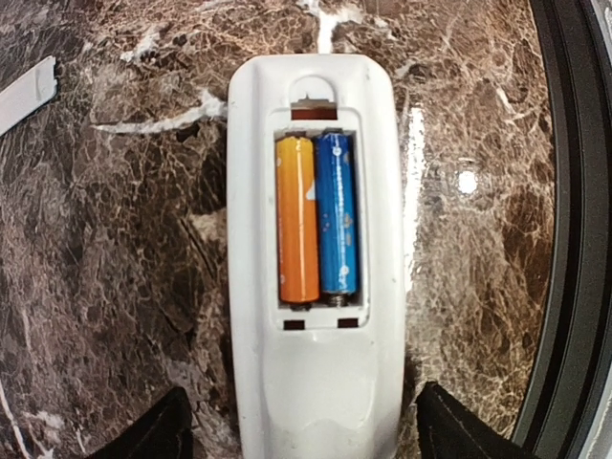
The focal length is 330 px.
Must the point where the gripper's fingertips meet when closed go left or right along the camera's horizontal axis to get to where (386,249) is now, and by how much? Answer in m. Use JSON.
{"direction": "right", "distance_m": 0.020}

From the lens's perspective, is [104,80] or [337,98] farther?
[104,80]

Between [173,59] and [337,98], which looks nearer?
[337,98]

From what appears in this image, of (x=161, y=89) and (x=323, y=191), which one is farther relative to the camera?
(x=161, y=89)

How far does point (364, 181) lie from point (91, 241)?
0.308 feet

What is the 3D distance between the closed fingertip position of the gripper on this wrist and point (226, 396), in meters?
0.027

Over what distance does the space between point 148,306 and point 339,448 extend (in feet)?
0.244

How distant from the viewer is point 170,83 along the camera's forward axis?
104mm

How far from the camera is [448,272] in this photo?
101 mm

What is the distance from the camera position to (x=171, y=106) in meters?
0.103

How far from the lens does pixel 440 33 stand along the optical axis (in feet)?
0.345

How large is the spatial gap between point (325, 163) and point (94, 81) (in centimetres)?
10.0

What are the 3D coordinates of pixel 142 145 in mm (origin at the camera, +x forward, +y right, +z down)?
(102, -54, -29)

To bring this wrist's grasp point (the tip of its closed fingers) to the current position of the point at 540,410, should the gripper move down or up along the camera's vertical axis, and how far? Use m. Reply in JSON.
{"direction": "down", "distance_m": 0.022}

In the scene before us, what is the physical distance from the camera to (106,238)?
10.1 cm

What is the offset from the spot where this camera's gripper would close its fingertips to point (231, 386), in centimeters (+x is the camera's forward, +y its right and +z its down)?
(0.6, -2.4, -0.3)

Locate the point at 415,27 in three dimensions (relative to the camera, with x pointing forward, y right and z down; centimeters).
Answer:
(10.5, 4.6, -7.9)

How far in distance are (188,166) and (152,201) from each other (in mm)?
17

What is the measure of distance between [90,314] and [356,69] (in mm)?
120

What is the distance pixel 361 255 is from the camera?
8.2 centimetres

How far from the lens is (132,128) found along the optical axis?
0.337 feet

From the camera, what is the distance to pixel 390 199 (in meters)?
0.084

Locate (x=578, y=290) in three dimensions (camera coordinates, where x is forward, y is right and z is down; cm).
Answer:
(10.0, 11.7, 2.5)

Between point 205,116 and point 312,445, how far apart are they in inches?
4.21

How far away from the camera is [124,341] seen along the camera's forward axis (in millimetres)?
99
